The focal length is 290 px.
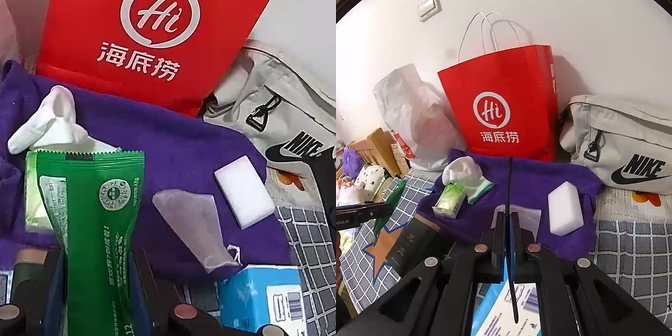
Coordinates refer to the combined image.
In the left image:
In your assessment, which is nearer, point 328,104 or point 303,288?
point 303,288

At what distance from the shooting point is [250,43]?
0.381m

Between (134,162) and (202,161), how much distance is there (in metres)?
0.275

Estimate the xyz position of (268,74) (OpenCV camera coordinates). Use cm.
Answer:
(15.2, -13.4, 39.4)

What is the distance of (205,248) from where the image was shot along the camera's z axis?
284 millimetres

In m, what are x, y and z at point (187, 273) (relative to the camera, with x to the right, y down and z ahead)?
(0.021, 0.093, 0.253)

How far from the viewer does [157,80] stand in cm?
34.9

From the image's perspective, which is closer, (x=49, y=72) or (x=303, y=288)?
(x=49, y=72)

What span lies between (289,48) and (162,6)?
33.0cm

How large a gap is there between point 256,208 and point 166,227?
122mm

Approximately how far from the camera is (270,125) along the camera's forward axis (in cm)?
43.2

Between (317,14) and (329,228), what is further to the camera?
(317,14)

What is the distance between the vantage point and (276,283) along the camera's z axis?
267 millimetres

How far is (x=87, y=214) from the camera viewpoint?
0.120 m

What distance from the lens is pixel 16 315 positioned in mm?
67

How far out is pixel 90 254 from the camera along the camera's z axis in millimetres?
112

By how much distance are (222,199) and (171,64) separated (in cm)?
17.8

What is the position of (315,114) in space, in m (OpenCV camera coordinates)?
(0.253, -0.089, 0.444)

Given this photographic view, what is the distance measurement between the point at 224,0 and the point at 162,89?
0.453ft

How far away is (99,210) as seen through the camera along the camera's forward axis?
12.2 cm

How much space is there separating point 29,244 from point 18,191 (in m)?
0.051

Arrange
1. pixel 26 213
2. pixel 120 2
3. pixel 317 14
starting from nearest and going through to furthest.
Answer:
pixel 26 213, pixel 120 2, pixel 317 14

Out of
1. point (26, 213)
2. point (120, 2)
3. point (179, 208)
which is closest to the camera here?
point (26, 213)
